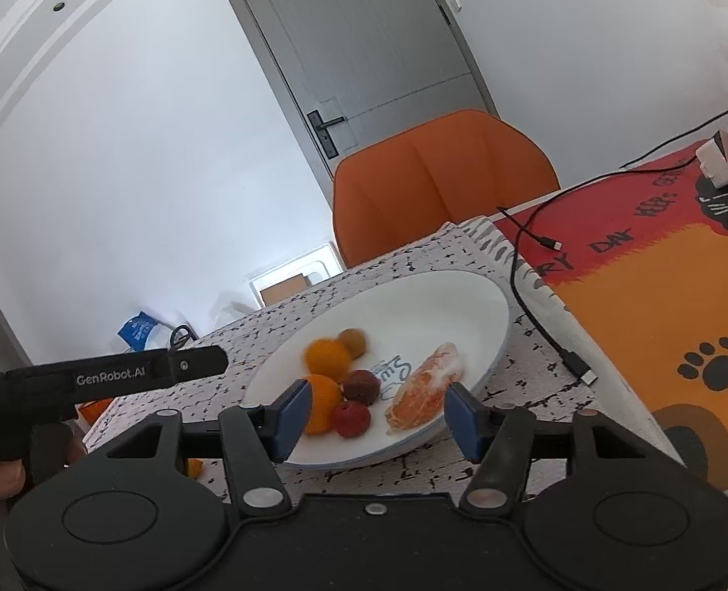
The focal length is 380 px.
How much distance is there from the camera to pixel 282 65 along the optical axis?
1.452 meters

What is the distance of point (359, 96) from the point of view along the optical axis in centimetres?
151.2

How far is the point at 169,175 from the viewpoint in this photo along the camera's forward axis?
5.418 ft

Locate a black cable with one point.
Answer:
(573, 361)

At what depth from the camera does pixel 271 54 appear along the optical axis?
1.430 meters

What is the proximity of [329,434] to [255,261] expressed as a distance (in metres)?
1.677

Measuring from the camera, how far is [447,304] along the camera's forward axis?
0.971ft

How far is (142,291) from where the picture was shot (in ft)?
6.202

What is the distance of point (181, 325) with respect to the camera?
76.92 inches

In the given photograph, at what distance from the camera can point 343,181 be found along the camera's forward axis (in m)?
0.754

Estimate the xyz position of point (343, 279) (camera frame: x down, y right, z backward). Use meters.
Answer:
(-0.022, -0.028, -0.532)

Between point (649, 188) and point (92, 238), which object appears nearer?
point (649, 188)

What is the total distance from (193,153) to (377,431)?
1789 millimetres

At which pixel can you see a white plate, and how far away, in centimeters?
(447, 297), 29.7 centimeters

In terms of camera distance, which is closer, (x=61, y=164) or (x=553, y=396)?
(x=553, y=396)

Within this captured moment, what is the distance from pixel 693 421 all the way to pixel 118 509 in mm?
221

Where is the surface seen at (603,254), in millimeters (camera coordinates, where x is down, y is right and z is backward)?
(-38, 218, -298)

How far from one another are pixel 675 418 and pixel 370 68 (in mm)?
1702

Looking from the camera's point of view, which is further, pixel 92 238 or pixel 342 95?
pixel 92 238
